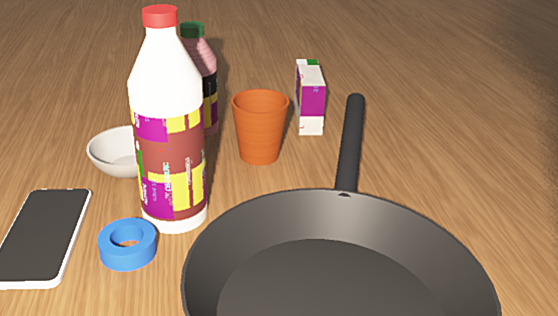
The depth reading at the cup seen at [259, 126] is 24 inches.
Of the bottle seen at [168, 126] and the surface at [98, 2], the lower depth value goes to the bottle seen at [168, 126].
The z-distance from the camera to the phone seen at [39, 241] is 20 inches.
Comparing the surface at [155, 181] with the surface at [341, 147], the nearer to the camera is the surface at [155, 181].
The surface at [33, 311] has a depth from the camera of 17 inches.
